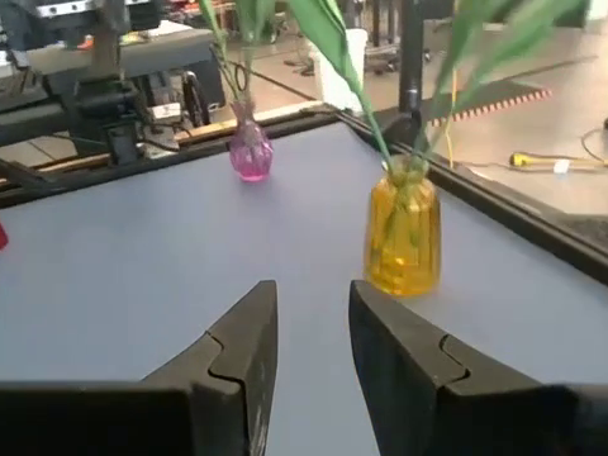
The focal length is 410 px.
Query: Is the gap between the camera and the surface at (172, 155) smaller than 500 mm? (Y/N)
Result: N
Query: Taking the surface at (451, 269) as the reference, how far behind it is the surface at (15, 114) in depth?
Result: 462 mm
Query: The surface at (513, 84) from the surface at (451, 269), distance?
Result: 4005 mm
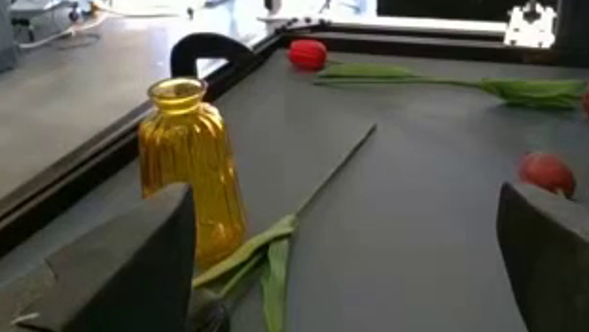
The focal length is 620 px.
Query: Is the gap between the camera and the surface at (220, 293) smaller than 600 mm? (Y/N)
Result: Y
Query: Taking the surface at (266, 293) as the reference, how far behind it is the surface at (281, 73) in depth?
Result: 350 mm
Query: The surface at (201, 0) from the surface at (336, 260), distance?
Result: 4174 mm
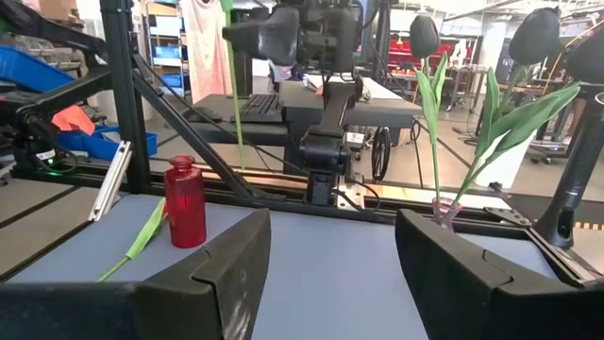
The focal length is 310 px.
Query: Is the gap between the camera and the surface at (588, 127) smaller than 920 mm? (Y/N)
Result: N
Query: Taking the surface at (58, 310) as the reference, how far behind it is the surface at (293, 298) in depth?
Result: 347 mm
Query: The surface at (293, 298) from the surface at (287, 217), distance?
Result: 199 mm
